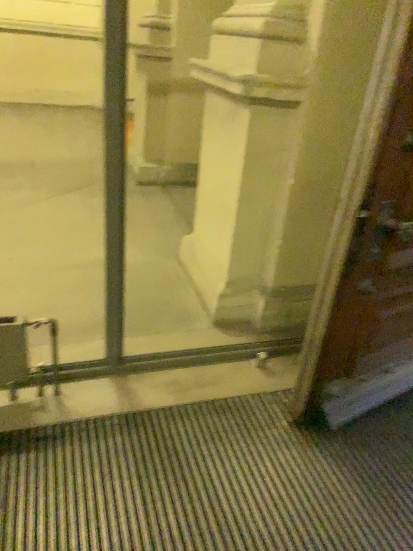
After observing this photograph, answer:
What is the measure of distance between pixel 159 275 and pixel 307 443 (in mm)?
1557

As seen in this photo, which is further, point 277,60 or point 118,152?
point 277,60

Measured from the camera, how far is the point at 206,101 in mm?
2822

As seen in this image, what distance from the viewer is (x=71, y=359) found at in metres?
2.23

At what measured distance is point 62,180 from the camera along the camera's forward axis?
4.61m

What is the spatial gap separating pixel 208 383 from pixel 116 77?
54.6 inches

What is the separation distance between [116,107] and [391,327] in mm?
1457

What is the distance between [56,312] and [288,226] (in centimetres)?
138

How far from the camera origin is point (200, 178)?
2.94m

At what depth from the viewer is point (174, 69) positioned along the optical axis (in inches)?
172

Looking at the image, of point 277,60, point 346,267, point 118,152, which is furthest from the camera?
point 277,60

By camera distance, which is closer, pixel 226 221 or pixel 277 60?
pixel 277 60

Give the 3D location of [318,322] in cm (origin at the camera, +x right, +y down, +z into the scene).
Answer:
(43, 20, 173)

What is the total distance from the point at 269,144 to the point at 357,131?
2.83ft

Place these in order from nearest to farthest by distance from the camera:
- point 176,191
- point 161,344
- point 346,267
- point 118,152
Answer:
point 346,267 < point 118,152 < point 161,344 < point 176,191

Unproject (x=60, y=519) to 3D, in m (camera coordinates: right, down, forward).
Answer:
(-0.48, 0.82, 1.50)

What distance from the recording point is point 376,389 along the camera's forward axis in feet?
6.76

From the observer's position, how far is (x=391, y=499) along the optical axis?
169cm

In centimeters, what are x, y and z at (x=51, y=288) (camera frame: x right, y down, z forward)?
(-95, 12, 280)

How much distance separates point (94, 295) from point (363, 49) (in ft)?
6.33

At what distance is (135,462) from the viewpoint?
1729 mm

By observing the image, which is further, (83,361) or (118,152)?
(83,361)

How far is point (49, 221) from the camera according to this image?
3.69 m
